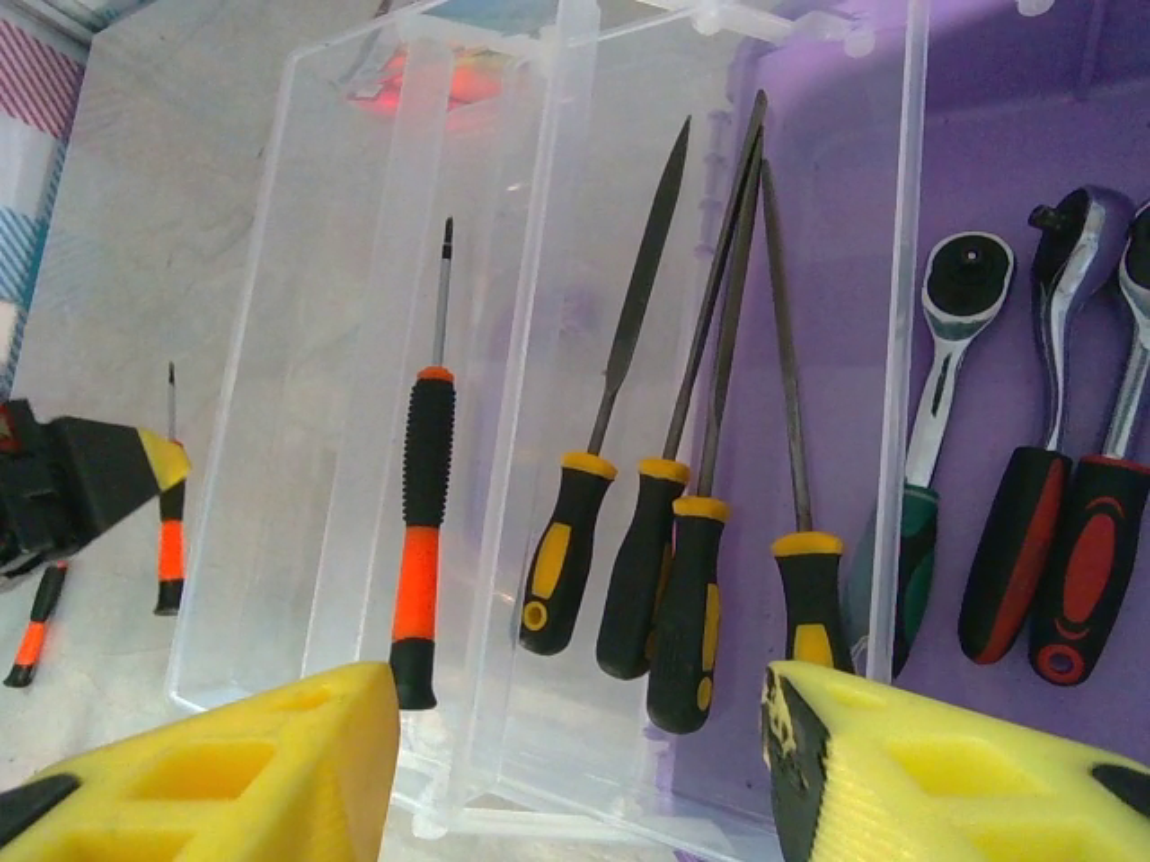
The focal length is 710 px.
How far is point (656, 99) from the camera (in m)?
0.239
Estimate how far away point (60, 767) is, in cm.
6.5
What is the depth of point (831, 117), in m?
0.281
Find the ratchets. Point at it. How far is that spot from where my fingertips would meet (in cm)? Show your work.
Where the fingertips would meet: pixel (577, 699), depth: about 9.3 cm
Ratchets: pixel (1052, 539), depth: about 20.4 cm
Forward = object depth - fingertip depth = 20.4 - 9.3 = 11.1 cm
Right of the fingertips: about 14.0 cm
Down from the fingertips: about -0.4 cm
Straight-line distance = sqrt(forward^2 + right^2 + down^2) = sqrt(11.1^2 + 14.0^2 + (-0.4)^2) = 17.9 cm
